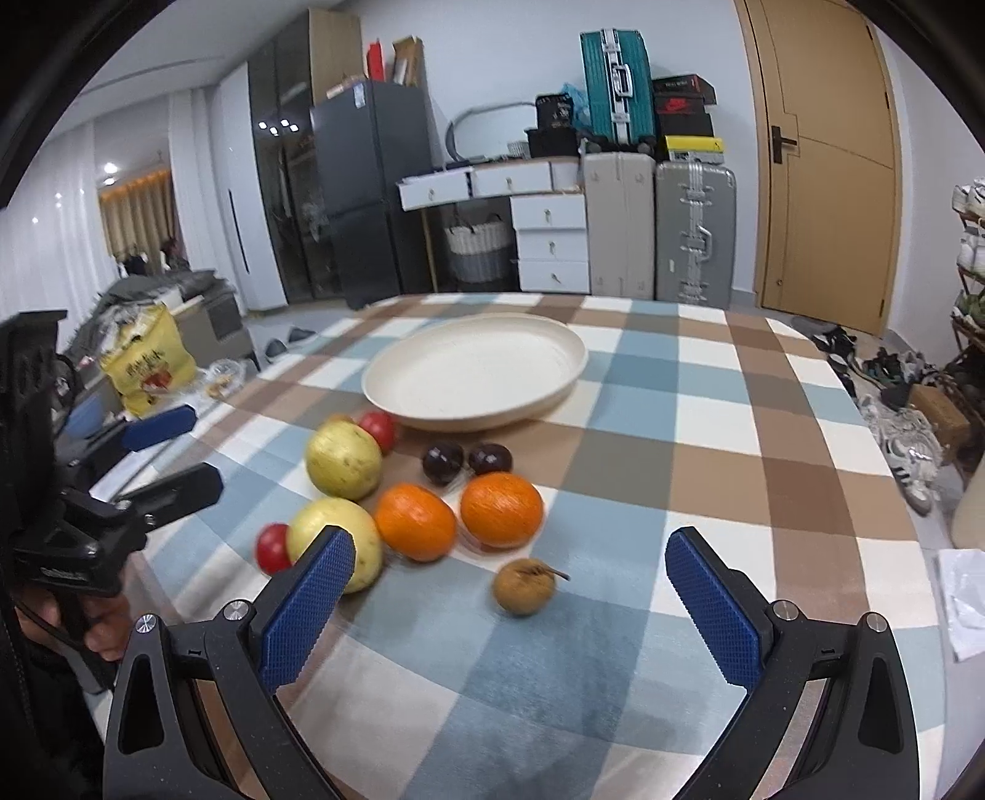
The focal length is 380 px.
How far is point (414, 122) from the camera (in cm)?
185.3
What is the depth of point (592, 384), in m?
0.36
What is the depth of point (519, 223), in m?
1.83
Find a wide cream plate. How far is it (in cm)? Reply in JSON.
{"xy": [470, 373], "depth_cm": 39.0}
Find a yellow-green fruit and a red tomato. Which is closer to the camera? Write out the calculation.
Yellow-green fruit: pixel (343, 460), depth ~ 23.2 cm
Red tomato: pixel (377, 423), depth ~ 28.6 cm
Depths: 23.2 < 28.6
Closer to the camera: yellow-green fruit
